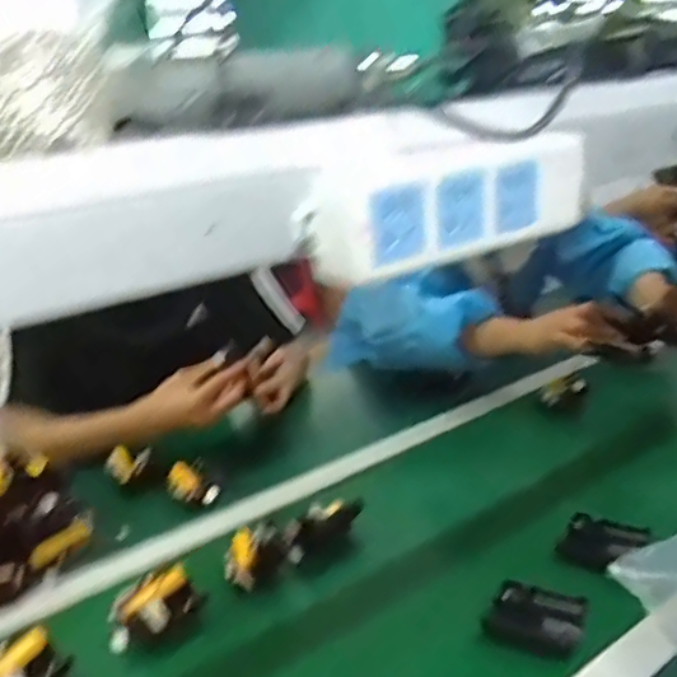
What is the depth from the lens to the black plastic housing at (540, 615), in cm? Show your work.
Edges: (484, 613), (582, 638)
True size across the line of sight ≈ 9.3 cm
Size in pixels = √((582 − 484)² + (638 − 613)²) = 101 px
Focal length ≈ 740 px
Distance = focal length × true size ÷ size in pixels = 740 × 9.3 ÷ 101 = 68.1 cm
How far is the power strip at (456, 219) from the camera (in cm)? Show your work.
Edges: (294, 228), (584, 167)
True size across the line of sight ≈ 15.0 cm
Size in pixels = √((584 − 294)² + (228 − 167)²) = 296 px
Distance = focal length × true size ÷ size in pixels = 740 × 15.0 ÷ 296 = 37.5 cm
